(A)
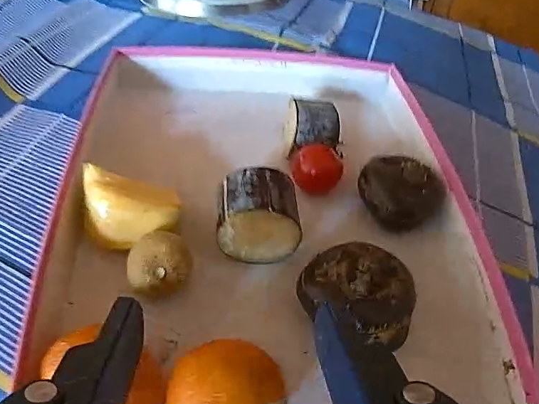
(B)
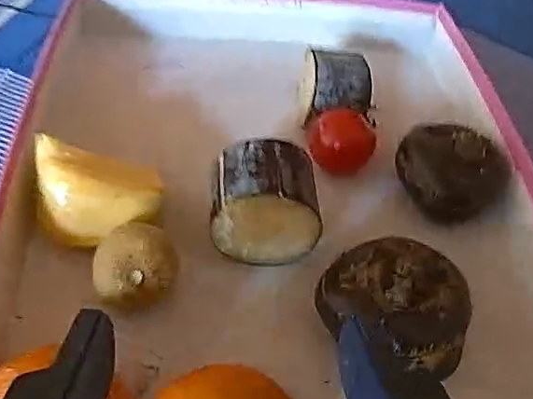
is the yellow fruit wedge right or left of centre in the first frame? left
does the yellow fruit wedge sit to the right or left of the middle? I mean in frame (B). left
